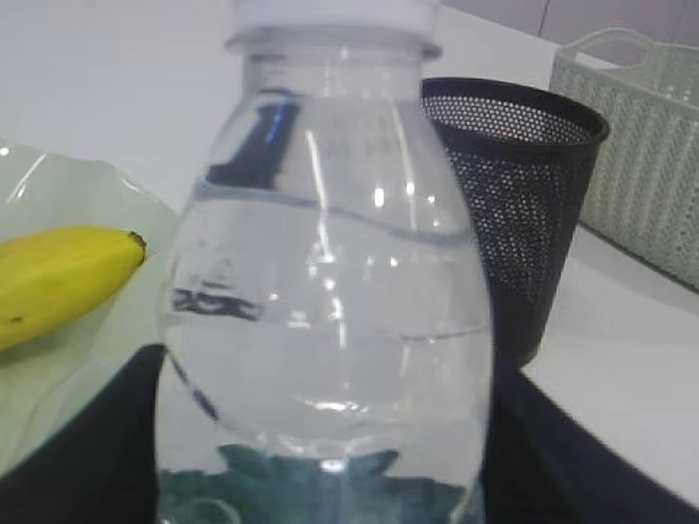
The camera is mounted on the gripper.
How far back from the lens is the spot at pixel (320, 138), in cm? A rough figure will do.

Roughly 10 centimetres from the viewpoint.

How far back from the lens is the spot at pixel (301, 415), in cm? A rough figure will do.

Roughly 9 centimetres from the viewpoint.

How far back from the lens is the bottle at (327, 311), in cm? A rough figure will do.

Roughly 9 centimetres from the viewpoint.

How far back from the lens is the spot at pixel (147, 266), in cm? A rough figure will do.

Roughly 28 centimetres from the viewpoint.

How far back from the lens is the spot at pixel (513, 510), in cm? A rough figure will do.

Roughly 10 centimetres from the viewpoint.

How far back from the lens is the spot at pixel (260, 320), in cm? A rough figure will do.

Roughly 9 centimetres from the viewpoint.

